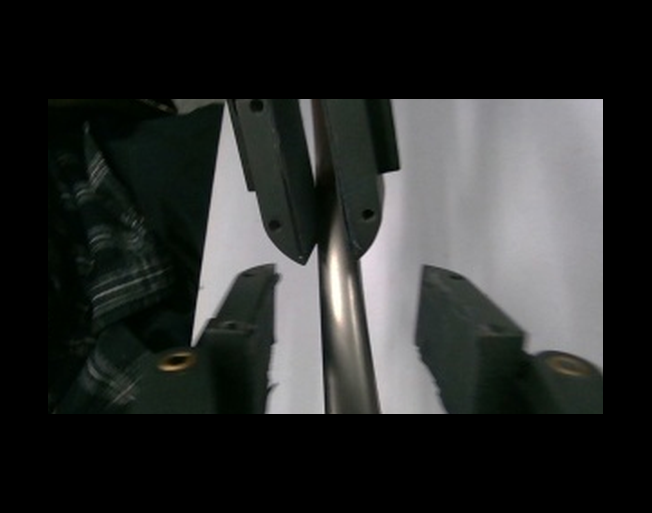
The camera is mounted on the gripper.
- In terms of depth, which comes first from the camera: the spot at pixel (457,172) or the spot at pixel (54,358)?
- the spot at pixel (457,172)
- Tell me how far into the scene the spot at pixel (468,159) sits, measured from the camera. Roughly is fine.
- approx. 18 centimetres
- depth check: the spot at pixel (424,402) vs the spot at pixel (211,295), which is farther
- the spot at pixel (211,295)
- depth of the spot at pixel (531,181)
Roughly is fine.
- approx. 17 centimetres
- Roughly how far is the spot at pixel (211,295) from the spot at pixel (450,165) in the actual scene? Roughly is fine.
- approx. 13 centimetres
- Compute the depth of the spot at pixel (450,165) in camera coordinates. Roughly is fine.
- approx. 18 centimetres
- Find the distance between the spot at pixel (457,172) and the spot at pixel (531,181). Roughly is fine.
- approx. 3 centimetres
